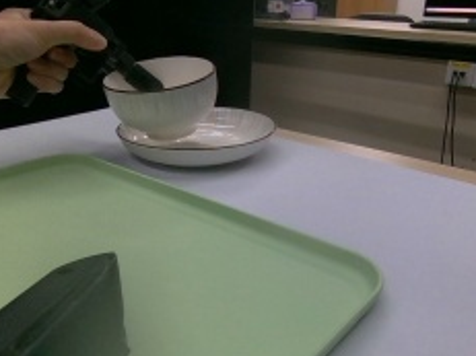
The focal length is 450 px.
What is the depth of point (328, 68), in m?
1.743
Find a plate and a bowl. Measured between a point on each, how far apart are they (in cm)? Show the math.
Plate: pixel (233, 132), depth ≈ 55.9 cm
Bowl: pixel (163, 112), depth ≈ 43.2 cm
Difference in the image plane ≈ 5.3 cm
Depth difference = 55.9 - 43.2 = 12.7 cm
Total distance = √(difference in the image plane² + depth difference²) = √(5.3² + 12.7²) = 13.8 cm
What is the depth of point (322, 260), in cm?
31.1
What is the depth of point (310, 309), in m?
0.266
